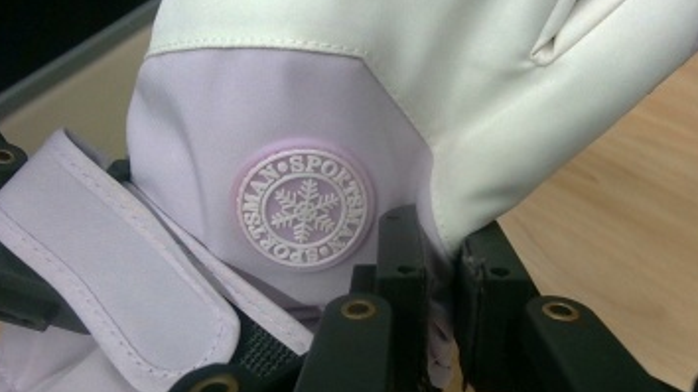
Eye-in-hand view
Quick check: width of the round snowflake badge, in cm? Number only.

2.6

What distance is the white glove located at (336, 105) from the camera at, in cm? Number only.

7.9

